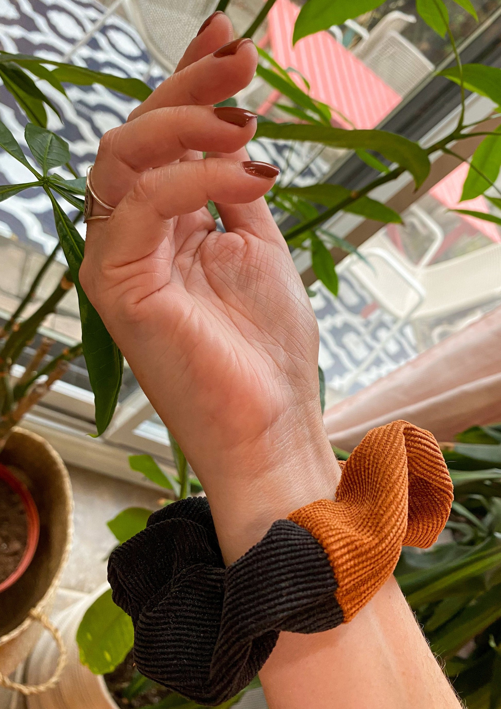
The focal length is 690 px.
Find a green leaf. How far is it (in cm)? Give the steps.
Position in the image: (92, 328)
Opposite edges: (48, 190), (105, 428)
Span in the image = sqrt((105 - 48)^2 + (428 - 190)^2) = 245 px
Actual span ≈ 9.4 cm
Depth = focal length * actual span / span in the image = 690 * 9.4 / 245 = 26.5 cm
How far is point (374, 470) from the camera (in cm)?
25.6
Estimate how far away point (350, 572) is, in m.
0.229
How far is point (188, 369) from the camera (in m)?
0.253
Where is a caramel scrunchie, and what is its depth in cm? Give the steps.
Position in the image: (278, 571)
Opposite edges: (136, 642), (446, 475)
Span in the image = sqrt((446 - 136)^2 + (642 - 475)^2) = 352 px
Actual span ≈ 12.3 cm
Depth = focal length * actual span / span in the image = 690 * 12.3 / 352 = 24.1 cm
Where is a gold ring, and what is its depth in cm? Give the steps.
Position in the image: (91, 199)
Opposite edges: (87, 167), (97, 218)
Span in the image = sqrt((97 - 87)^2 + (218 - 167)^2) = 52 px
Actual span ≈ 1.8 cm
Depth = focal length * actual span / span in the image = 690 * 1.8 / 52 = 23.9 cm
